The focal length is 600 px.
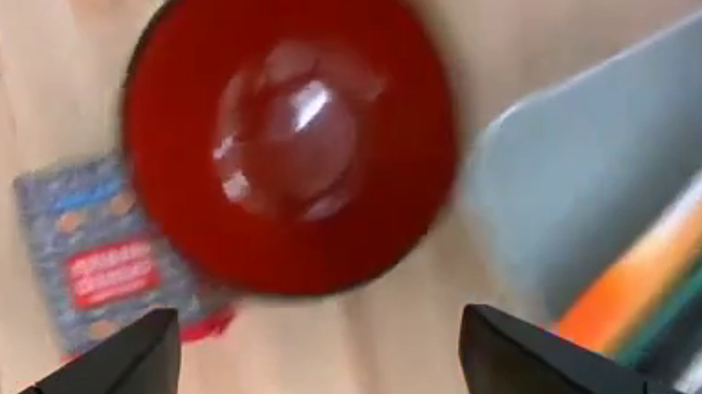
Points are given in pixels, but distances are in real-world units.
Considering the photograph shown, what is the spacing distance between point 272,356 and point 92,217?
0.328 feet

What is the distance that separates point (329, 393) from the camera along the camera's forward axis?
0.261 m

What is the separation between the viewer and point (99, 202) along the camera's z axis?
22.1 cm

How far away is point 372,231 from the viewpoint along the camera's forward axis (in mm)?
206

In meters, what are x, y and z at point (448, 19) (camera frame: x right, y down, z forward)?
(0.038, -0.072, 0.254)

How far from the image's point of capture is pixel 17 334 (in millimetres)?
272

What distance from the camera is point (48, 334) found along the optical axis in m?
0.271

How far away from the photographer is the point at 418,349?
0.258 m

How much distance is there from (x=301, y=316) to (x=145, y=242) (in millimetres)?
78

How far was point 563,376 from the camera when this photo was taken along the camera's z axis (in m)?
0.078

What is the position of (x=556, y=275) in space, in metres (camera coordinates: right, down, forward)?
(0.081, 0.032, 0.250)

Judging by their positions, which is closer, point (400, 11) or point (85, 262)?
point (400, 11)

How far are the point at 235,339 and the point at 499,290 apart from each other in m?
0.116

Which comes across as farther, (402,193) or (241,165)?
(241,165)

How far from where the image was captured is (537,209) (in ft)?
0.821

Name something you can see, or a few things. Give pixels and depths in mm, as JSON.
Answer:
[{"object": "red bowl", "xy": [290, 121], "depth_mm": 228}, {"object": "grey bin", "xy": [556, 187], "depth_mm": 250}]

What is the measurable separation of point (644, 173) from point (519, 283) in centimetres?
6.3

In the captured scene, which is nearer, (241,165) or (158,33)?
(158,33)
